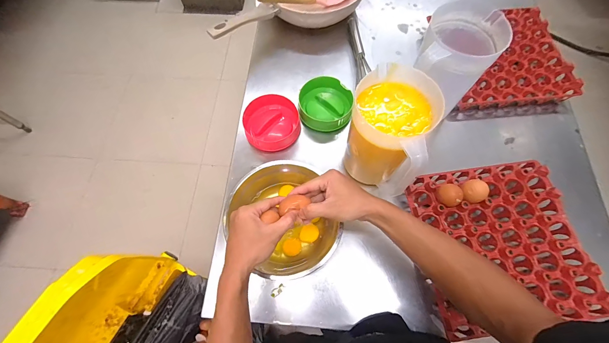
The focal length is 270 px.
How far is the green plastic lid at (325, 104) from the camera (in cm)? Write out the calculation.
Edges: (325, 76), (325, 132)
Actual span ≈ 13.2 cm
Span in pixels = 132 - 76 = 56 px
Distance from the camera = focal length * actual span / span in pixels = 270 * 13.2 / 56 = 63.6 cm
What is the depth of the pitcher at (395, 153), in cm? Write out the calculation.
Edges: (411, 66), (367, 191)
Actual span ≈ 23.9 cm
Span in pixels = sqrt((411 - 367)^2 + (191 - 66)^2) = 133 px
Distance from the camera = focal length * actual span / span in pixels = 270 * 23.9 / 133 = 48.5 cm
